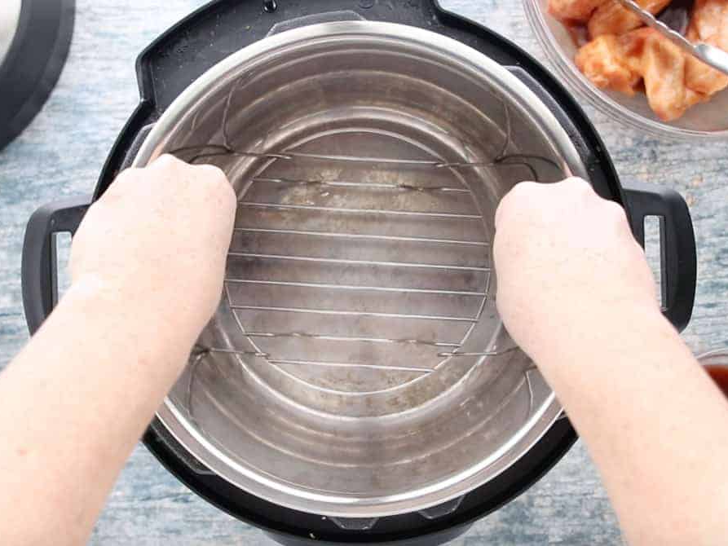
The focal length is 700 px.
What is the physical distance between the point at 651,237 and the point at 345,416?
1.00 ft

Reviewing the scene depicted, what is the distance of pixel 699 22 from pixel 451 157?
208 millimetres

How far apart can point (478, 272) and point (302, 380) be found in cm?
17

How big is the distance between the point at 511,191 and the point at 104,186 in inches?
10.5

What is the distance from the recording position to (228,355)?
22.3 inches

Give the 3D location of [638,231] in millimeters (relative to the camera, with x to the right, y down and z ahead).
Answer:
(188, -29, 473)

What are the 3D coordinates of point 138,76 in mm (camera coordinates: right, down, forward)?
(-155, -136, 491)

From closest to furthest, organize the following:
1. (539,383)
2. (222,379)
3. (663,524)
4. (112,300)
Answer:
1. (663,524)
2. (112,300)
3. (539,383)
4. (222,379)

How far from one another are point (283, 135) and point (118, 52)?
0.18 metres

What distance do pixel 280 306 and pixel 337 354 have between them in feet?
0.20

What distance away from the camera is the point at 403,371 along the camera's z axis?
58cm

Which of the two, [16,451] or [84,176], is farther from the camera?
[84,176]

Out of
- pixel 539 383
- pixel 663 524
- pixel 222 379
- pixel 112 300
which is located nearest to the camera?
pixel 663 524

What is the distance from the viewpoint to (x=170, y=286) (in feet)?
1.18

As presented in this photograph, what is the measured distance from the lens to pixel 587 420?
310 mm

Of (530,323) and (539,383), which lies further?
(539,383)

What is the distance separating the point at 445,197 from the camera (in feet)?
1.93

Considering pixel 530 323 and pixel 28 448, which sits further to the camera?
pixel 530 323

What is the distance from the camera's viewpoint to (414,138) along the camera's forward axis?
58cm

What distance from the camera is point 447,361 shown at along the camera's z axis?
58cm

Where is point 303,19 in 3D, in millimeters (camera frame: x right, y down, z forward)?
(-41, -171, 478)

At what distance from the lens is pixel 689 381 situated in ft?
0.95

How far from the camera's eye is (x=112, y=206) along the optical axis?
391mm
